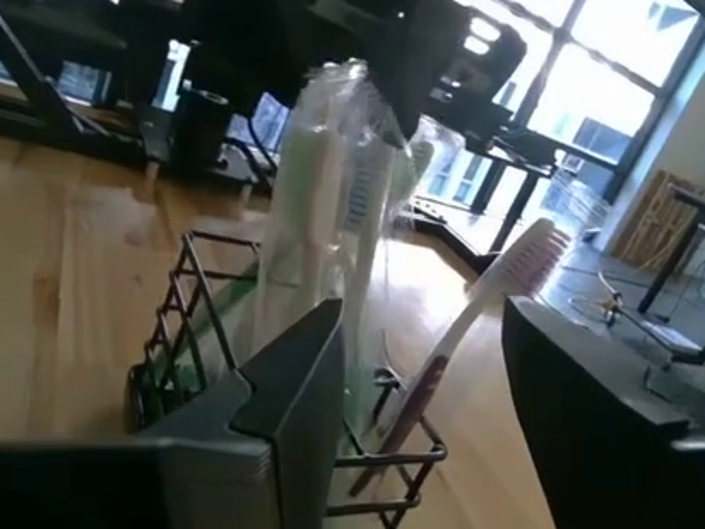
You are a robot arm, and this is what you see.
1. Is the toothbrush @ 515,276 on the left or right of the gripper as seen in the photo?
Right
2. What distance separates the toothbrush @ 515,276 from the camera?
20.9 cm
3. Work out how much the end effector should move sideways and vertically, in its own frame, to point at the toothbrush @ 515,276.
Right by 4.0 cm, down by 3.7 cm
